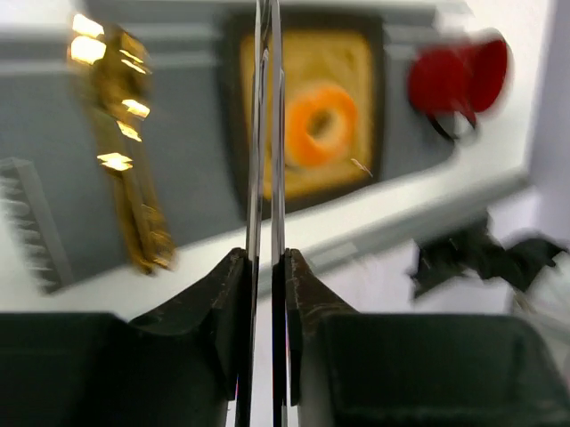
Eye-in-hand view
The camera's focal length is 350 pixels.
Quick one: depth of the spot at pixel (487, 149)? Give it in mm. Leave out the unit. 576
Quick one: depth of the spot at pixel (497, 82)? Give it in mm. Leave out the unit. 412
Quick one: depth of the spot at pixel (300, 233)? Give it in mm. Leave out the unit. 416
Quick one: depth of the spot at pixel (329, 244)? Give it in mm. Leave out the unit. 447
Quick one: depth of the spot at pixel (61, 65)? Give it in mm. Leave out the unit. 251
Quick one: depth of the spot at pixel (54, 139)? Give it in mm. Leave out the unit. 259
